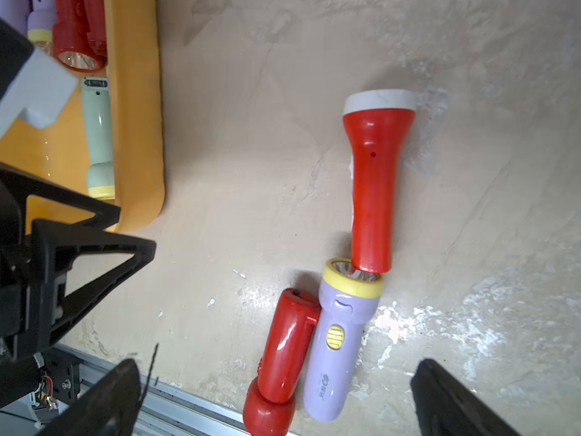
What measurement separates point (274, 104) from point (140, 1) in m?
0.161

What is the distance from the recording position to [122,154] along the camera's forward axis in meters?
0.245

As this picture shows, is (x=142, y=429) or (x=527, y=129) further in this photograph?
(x=142, y=429)

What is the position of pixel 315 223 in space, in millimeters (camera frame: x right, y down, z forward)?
(22, 4, 256)

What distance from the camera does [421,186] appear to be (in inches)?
8.72

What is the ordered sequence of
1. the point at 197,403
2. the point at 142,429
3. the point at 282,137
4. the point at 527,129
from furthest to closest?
the point at 142,429
the point at 197,403
the point at 282,137
the point at 527,129

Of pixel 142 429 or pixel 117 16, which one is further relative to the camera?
pixel 142 429

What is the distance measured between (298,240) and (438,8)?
19.5cm

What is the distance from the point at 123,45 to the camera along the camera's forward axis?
0.800ft

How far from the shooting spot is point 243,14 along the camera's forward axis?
264 mm

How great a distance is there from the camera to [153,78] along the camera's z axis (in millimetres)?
285

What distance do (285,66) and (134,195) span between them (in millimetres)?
178

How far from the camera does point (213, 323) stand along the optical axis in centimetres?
30.9

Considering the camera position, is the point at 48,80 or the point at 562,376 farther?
the point at 562,376

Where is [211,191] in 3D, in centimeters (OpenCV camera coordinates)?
(-8.4, -2.6, 29.5)

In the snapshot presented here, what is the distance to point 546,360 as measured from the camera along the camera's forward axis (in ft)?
0.666

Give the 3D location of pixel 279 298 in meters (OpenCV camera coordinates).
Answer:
(-0.010, 0.066, 0.250)

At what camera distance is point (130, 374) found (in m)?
0.088

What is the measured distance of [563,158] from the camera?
7.48 inches

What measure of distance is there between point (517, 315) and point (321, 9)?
264 millimetres

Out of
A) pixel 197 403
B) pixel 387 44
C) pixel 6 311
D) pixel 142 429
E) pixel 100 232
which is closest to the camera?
pixel 6 311

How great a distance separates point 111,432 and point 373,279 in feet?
0.576

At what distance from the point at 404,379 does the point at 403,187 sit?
0.486ft
